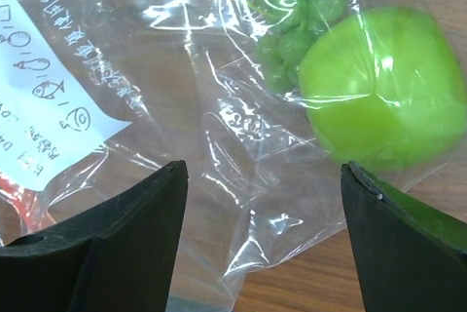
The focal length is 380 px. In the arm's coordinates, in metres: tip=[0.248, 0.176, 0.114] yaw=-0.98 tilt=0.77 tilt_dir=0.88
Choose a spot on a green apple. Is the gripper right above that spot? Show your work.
Green apple: at (381, 82)
Spot straight below the gripper: (306, 128)
Error right in the image ≈ 0.044 m
Error up in the image ≈ 0.032 m
Image right, in the arm's axes = (cos(yaw), sin(yaw)) = (cos(-0.98), sin(-0.98)) = (0.557, -0.830)
Image up, in the arm's axes = (-sin(yaw), cos(yaw)) = (0.830, 0.557)
Move = error right × image right + error up × image up = 0.044 × (0.557, -0.830) + 0.032 × (0.830, 0.557) = (0.051, -0.019) m
Target = tip + move = (0.248, 0.176) + (0.051, -0.019) = (0.299, 0.157) m
Length of the move = √(0.051² + (-0.019)²) = 0.054 m
Lined up (within 0.02 m)? 0.054 ≥ 0.02, so no
